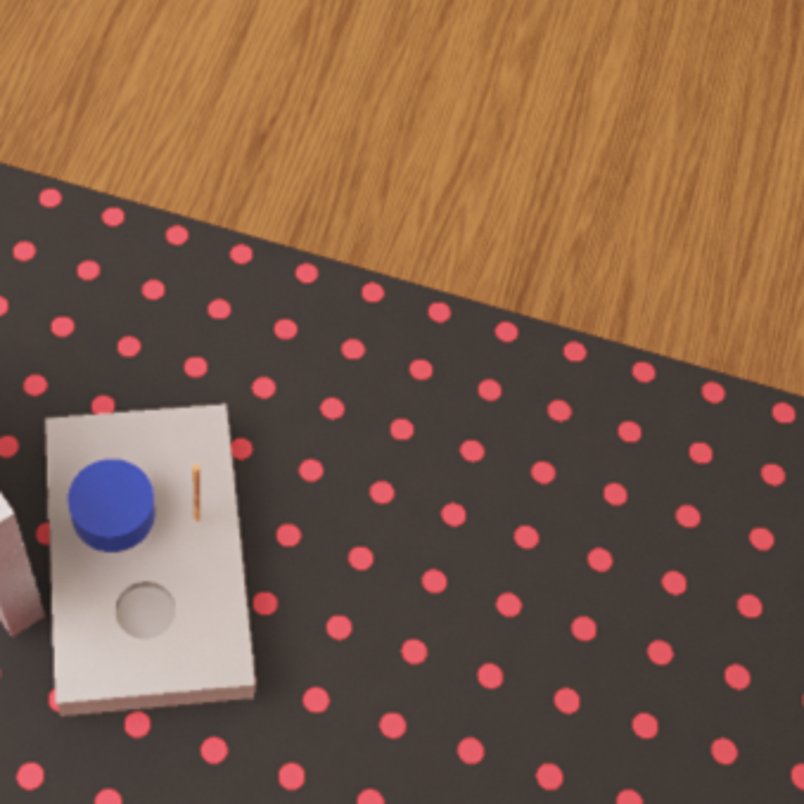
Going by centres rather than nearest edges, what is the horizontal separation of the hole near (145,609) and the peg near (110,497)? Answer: Approximately 2.4 inches
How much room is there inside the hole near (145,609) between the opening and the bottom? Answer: Approximately 0.3 inches
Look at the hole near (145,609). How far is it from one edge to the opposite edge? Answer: Approximately 1.3 inches
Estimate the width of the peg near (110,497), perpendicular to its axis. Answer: Approximately 1.9 inches
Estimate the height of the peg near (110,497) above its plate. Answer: Approximately 0.9 inches
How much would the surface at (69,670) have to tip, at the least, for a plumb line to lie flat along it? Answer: Approximately 90 degrees
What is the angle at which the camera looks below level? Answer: Approximately 61 degrees
